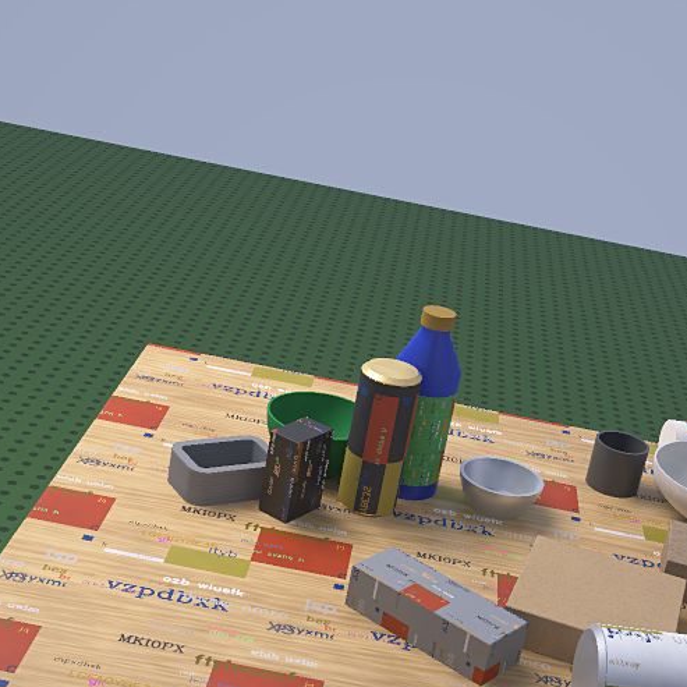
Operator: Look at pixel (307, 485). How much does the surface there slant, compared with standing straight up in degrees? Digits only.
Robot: 0
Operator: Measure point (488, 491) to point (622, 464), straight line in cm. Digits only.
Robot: 16.9
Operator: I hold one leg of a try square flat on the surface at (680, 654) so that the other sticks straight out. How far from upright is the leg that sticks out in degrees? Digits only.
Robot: 19
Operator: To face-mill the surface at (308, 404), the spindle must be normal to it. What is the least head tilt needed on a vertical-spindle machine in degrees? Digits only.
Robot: 78
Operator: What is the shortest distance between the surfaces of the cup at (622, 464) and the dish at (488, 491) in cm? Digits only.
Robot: 8.7
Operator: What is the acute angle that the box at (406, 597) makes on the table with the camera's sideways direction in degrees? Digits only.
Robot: 41
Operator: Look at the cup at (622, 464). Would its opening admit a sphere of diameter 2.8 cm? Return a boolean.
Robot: True
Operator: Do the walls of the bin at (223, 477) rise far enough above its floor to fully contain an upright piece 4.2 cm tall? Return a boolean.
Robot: False
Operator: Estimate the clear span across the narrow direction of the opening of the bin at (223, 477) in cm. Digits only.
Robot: 4.4
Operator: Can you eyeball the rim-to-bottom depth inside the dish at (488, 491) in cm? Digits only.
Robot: 2.6
